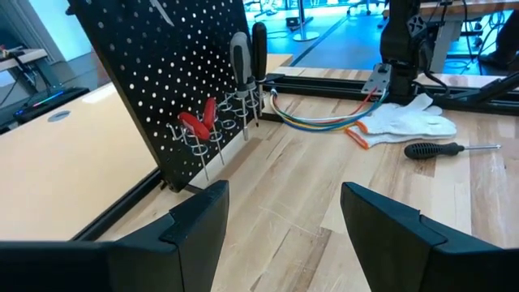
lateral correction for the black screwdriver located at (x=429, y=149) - Right
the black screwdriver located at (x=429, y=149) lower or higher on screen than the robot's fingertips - Higher
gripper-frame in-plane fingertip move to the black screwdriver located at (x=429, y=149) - Right 27.1 cm, down 9.7 cm
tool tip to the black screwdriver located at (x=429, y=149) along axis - 31.6 cm
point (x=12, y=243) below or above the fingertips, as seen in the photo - Below
